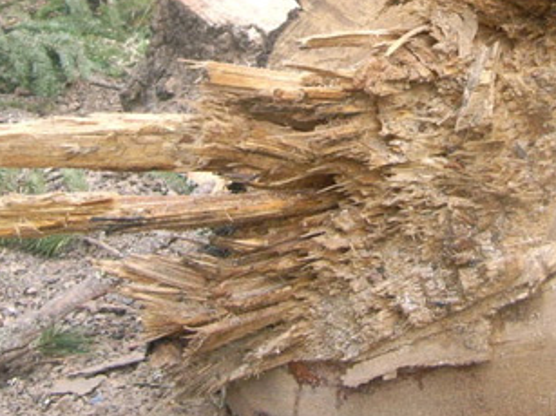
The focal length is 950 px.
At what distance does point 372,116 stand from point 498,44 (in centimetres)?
36

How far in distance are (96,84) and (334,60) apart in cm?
298

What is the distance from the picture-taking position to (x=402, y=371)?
2.28 metres

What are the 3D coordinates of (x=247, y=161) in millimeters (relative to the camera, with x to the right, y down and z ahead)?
(-72, -110, 2269)

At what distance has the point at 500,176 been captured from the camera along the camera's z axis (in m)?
2.18

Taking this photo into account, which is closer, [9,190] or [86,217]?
[86,217]

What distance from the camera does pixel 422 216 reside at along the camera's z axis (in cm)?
224

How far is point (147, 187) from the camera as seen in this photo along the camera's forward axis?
13.7 feet

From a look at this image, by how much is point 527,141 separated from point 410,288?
17.5 inches

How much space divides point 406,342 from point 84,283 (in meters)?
1.33

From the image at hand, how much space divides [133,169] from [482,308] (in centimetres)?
87

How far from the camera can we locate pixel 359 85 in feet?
7.27

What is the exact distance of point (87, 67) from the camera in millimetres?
5377

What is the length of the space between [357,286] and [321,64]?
2.30ft

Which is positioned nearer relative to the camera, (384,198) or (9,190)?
(384,198)

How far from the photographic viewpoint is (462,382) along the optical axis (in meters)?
2.26

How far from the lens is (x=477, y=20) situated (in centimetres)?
228

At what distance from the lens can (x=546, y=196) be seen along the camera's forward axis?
85.3 inches

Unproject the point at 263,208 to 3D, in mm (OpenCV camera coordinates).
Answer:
(-34, 2, 2329)

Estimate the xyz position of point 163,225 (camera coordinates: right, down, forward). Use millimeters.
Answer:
(-264, 39, 2249)
